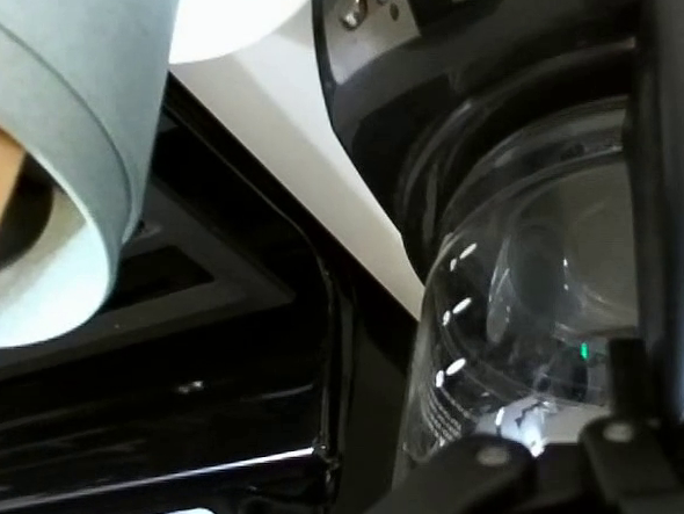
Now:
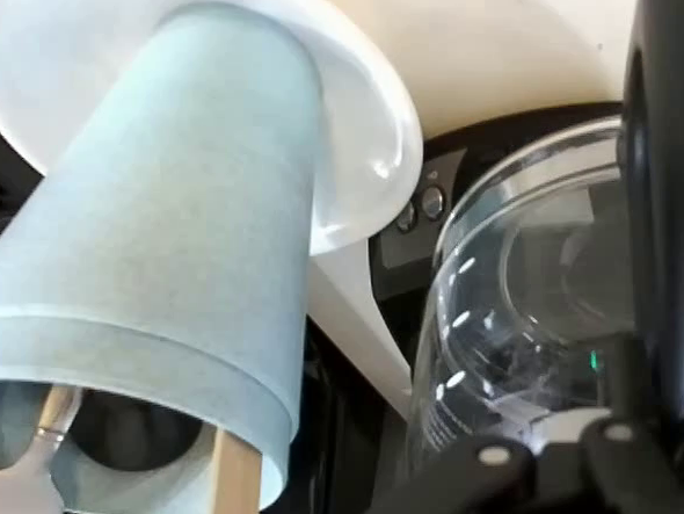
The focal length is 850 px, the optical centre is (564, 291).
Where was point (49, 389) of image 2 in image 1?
out of view
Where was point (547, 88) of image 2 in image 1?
out of view
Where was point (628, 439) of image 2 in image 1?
on the gripper
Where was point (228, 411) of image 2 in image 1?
out of view
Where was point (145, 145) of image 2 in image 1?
out of view
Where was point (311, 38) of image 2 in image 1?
out of view
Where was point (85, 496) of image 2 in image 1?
out of view
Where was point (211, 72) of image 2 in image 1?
out of view
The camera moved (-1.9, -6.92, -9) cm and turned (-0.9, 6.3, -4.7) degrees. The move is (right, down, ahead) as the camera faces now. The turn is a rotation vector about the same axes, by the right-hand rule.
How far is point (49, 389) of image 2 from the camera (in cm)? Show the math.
Match in image 1: out of view, so can't triangulate
Estimated depth ≈ 23.6 cm
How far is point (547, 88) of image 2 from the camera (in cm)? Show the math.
Match in image 1: out of view, so can't triangulate
Estimated depth ≈ 30.8 cm
